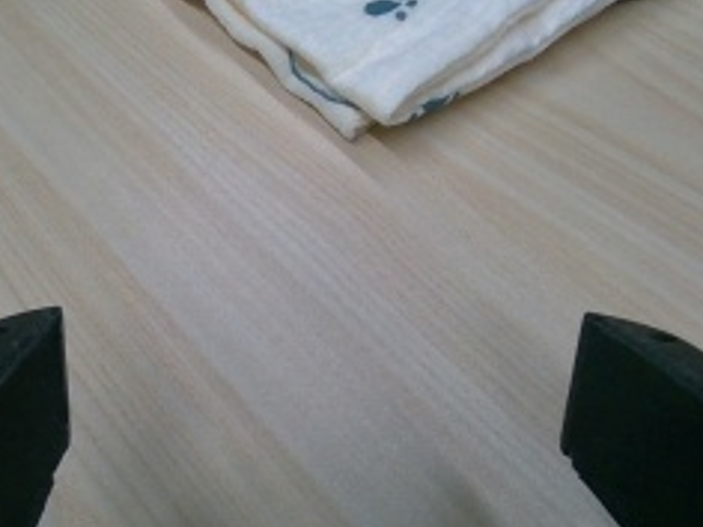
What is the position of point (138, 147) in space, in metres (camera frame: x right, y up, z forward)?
(-0.056, 0.030, 0.164)

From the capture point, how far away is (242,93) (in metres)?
0.18

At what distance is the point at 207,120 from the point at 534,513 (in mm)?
121

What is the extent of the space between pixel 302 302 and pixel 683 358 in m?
0.08

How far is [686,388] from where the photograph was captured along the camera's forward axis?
0.255 feet

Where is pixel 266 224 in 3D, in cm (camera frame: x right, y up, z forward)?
(-2.1, 0.9, 15.4)

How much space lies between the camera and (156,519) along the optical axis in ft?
0.37

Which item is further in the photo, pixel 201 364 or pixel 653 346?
pixel 201 364

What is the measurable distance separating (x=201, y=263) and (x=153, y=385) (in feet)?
0.10

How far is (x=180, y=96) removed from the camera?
177 millimetres

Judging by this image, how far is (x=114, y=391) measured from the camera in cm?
12.6

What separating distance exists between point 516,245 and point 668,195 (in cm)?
4.3

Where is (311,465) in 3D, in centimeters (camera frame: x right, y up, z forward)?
(-0.8, -3.9, 12.2)

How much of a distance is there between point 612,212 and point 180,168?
106mm

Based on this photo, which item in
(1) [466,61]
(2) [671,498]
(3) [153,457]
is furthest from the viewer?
(1) [466,61]

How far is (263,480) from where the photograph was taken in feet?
0.39

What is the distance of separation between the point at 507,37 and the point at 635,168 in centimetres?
4.8

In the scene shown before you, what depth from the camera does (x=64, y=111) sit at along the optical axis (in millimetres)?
169

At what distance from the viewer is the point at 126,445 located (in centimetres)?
12.0

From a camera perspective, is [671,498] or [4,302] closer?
[671,498]

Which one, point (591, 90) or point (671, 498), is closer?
point (671, 498)

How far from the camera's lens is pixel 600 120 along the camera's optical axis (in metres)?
0.18

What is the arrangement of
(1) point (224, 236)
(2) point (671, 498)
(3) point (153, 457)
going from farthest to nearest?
(1) point (224, 236)
(3) point (153, 457)
(2) point (671, 498)
